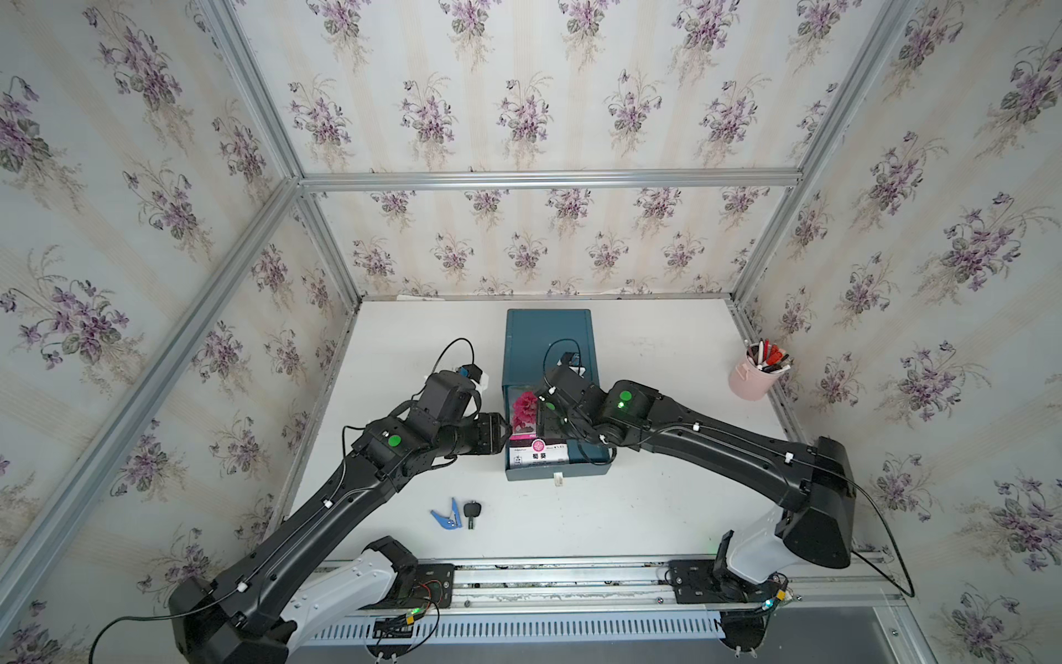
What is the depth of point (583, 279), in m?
1.23
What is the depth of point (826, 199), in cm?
92.8
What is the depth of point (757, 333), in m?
1.20
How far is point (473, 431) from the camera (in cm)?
63.2
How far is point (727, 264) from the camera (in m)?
1.19
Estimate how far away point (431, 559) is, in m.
0.78
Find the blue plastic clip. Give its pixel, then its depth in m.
(453, 522), 0.801 m
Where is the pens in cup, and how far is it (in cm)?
(768, 358), 96.5 cm
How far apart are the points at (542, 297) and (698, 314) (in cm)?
47.9
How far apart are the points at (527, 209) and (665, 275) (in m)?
0.48
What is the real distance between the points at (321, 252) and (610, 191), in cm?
78.1
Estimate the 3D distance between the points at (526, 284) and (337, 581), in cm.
87.6
